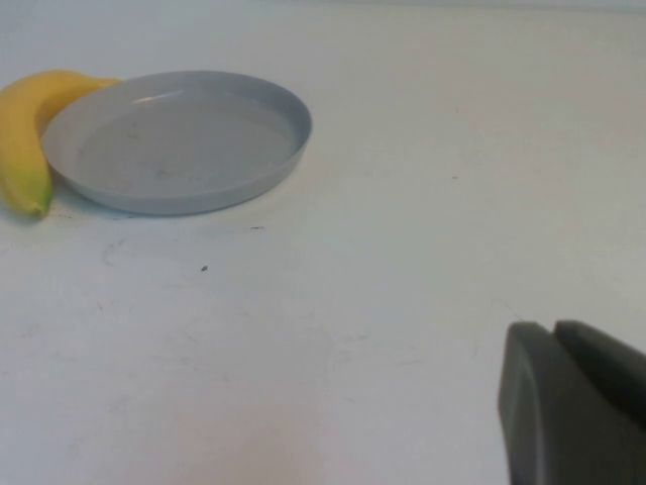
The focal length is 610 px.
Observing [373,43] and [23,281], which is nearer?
[23,281]

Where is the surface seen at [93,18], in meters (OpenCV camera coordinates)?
(-0.248, -0.258, 0.674)

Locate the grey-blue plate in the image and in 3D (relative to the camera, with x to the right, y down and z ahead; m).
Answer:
[177, 142], at (-0.105, -0.082, 0.448)

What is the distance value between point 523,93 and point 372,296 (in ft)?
1.010

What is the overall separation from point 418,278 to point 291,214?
0.095m

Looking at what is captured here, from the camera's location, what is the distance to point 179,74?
49.7 cm

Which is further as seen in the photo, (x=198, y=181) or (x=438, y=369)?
(x=198, y=181)

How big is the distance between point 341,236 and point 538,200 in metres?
0.139

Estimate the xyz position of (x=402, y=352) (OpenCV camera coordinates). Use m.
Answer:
(0.040, 0.047, 0.301)

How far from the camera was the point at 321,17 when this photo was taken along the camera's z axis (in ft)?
2.286

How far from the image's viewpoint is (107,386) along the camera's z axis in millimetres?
281

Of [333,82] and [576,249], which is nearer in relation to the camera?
[576,249]

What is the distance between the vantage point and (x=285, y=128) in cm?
46.5

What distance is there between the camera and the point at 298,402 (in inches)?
10.89

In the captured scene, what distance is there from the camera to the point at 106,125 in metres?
0.460

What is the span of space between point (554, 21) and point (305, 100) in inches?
14.03

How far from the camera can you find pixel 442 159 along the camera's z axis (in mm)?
451

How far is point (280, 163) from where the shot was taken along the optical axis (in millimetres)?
431
